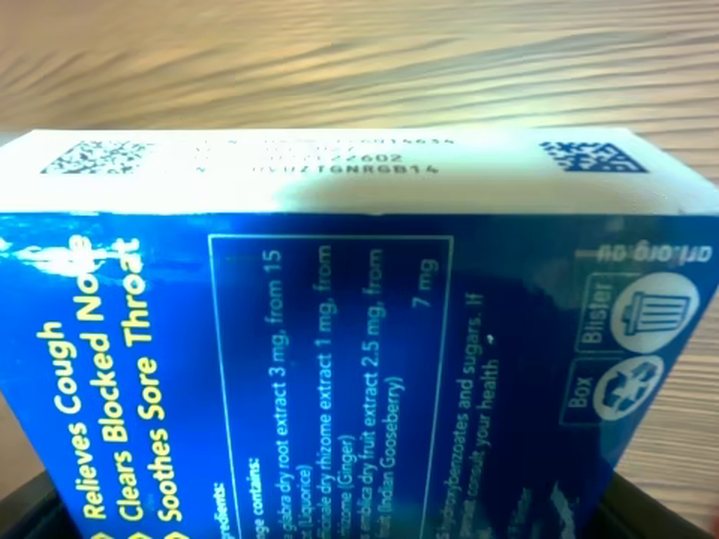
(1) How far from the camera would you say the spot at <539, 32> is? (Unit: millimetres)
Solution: 327
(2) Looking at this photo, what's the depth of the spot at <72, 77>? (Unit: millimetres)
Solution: 398
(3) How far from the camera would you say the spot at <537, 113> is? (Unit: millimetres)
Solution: 329
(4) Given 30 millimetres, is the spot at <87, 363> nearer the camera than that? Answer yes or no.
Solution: no
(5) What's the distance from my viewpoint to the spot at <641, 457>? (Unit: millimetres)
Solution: 321
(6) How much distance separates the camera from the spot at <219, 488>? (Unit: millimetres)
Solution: 59
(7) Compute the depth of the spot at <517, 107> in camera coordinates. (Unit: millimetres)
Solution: 331
